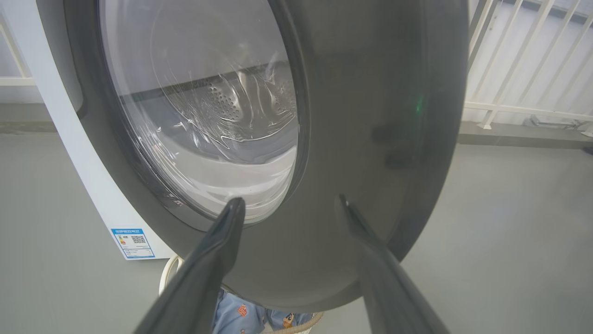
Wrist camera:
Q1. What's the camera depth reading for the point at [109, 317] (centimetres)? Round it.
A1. About 45 centimeters.

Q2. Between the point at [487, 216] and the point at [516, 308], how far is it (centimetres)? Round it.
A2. About 37 centimeters.

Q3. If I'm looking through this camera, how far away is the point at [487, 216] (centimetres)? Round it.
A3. About 84 centimeters.

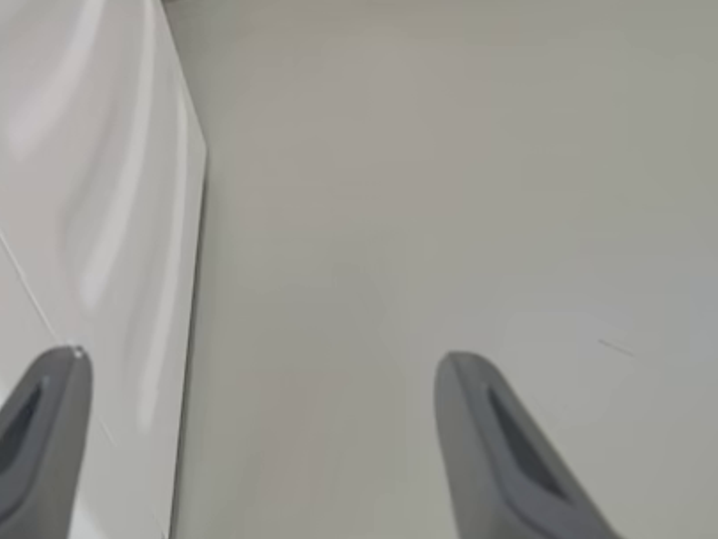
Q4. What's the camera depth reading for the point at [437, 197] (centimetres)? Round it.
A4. About 68 centimeters.

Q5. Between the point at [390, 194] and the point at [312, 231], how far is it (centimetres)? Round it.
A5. About 7 centimeters.

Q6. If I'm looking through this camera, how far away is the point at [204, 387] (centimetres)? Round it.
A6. About 58 centimeters.

